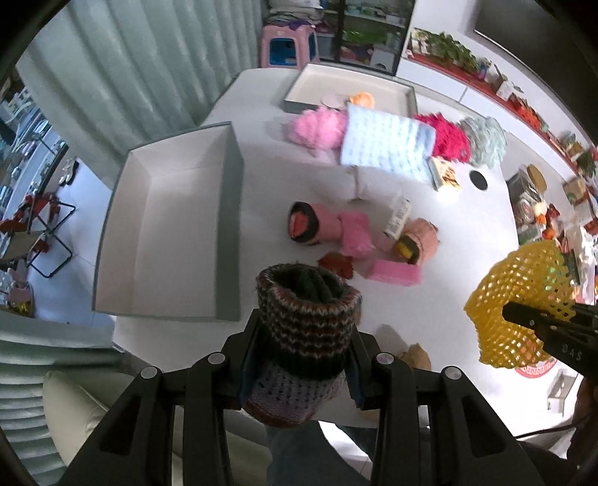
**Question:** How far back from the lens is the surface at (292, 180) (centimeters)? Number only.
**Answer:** 37.5

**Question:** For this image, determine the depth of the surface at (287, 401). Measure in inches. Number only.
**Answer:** 3.1

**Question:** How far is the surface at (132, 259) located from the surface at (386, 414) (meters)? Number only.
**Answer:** 0.417

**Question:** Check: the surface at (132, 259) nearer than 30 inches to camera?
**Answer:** Yes.

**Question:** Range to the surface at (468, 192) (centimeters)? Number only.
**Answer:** 37.6

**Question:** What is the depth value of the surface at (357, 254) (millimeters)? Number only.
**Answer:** 319

